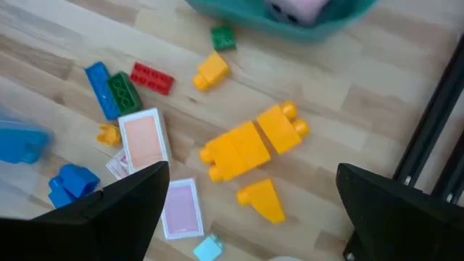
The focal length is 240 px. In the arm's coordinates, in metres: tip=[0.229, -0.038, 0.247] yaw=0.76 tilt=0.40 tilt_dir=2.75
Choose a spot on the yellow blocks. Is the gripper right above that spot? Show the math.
Yellow blocks: pixel (250, 148)
Where the gripper would land: (267, 144)
Offset right in the picture ≈ -0.025 m
Offset up in the picture ≈ -0.006 m
Picture right, in the arm's axes = (cos(yaw), sin(yaw)) = (cos(0.76), sin(0.76)) = (0.725, 0.689)
Picture up, in the arm's axes = (-sin(yaw), cos(yaw)) = (-0.689, 0.725)
Move = offset right · picture right + offset up · picture up = -0.025 · (0.725, 0.689) + (-0.006) · (-0.689, 0.725) = (-0.014, -0.022) m
Target = tip + move = (0.229, -0.038) + (-0.014, -0.022) = (0.215, -0.060) m
Length of the move = √((-0.014)² + (-0.022)²) = 0.026 m
Lined up (within 0.02 m)? 0.026 ≥ 0.02, so no
